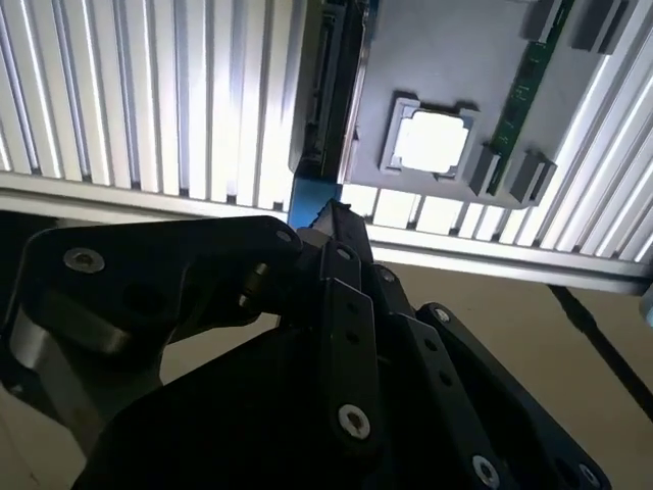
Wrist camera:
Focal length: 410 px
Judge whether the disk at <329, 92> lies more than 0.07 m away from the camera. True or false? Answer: True.
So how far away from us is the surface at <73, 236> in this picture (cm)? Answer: 7.8 cm.
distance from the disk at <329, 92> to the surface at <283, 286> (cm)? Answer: 8.5 cm.
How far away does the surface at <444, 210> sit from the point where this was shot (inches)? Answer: 14.0 in.
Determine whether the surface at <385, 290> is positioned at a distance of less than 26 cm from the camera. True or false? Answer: True.
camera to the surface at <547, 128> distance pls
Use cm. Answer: 30.2 cm.
